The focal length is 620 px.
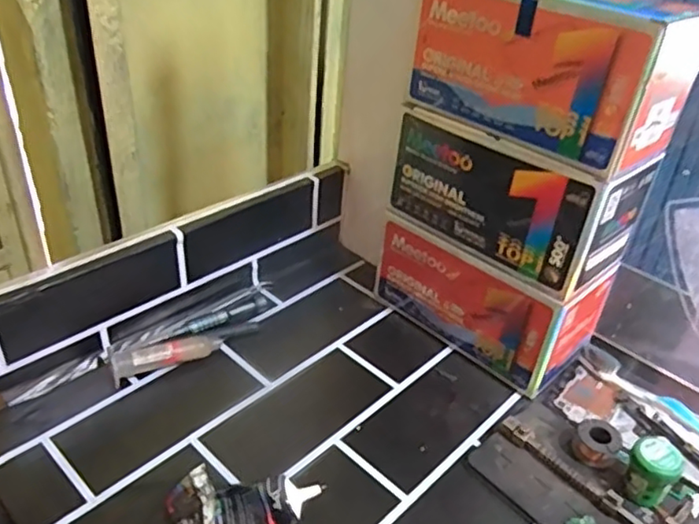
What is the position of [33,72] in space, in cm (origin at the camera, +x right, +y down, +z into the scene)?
(-39.4, -23.6, 76.7)

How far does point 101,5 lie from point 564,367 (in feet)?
2.136

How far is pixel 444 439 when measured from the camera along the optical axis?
0.466 metres

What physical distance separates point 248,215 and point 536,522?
13.19 inches

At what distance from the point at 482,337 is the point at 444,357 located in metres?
0.040

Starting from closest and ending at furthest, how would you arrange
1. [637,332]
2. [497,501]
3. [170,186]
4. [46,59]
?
[497,501]
[637,332]
[46,59]
[170,186]

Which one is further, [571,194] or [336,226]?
[336,226]

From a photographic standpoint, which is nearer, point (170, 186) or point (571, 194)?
point (571, 194)

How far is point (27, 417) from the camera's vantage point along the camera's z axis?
0.443 meters

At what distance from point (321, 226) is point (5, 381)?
12.35 inches

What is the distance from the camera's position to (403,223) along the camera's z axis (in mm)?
540

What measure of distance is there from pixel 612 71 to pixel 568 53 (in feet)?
0.099

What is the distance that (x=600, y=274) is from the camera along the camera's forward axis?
0.486m

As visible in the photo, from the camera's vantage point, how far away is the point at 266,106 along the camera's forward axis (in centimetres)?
105.9

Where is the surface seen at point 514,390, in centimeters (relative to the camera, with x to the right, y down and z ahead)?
(13.4, 10.5, 50.8)

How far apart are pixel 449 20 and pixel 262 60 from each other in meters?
0.646

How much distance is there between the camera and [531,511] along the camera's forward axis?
0.417 meters

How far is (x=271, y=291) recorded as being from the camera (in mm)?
595

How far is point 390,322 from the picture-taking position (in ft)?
1.881

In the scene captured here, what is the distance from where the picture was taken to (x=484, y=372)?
0.524m

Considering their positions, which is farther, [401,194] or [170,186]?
[170,186]

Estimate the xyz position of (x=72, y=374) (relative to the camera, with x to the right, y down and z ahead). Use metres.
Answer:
(-0.213, 0.087, 0.474)

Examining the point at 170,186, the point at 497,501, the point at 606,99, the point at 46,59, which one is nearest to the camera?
the point at 606,99
